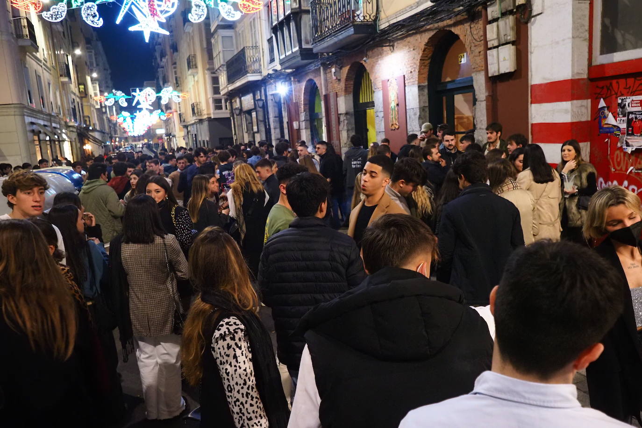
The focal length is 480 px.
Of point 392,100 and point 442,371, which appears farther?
point 392,100

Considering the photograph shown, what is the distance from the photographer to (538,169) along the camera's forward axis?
5.20m

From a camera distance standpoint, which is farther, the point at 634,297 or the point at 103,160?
the point at 103,160

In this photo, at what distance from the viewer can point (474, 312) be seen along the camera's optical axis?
1699mm

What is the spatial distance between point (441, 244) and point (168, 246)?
219 centimetres

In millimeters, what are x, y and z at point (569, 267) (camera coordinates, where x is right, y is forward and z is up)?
(545, 1044, -118)

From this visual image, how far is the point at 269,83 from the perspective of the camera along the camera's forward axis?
23453 millimetres

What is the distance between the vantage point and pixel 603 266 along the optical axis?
3.53 feet

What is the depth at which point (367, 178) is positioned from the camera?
167 inches

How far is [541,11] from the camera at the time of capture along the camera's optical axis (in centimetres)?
763

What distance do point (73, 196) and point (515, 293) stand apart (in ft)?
14.9

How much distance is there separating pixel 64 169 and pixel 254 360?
36.5ft

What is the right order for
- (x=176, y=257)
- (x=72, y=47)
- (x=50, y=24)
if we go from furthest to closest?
(x=72, y=47) > (x=50, y=24) > (x=176, y=257)

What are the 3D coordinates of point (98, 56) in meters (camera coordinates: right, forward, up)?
(-33.86, 72.69, 24.03)

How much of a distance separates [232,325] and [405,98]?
10842 mm

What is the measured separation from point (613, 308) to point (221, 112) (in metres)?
38.5

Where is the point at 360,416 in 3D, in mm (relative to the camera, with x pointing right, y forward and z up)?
(127, 1535, -652)

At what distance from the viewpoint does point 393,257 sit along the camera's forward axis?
1913mm

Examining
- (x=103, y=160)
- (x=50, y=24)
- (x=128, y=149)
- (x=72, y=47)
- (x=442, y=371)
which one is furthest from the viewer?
(x=128, y=149)

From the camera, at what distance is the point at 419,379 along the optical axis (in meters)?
1.50

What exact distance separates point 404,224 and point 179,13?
48031 millimetres

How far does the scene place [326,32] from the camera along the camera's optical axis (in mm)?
14578

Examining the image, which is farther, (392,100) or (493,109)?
(392,100)
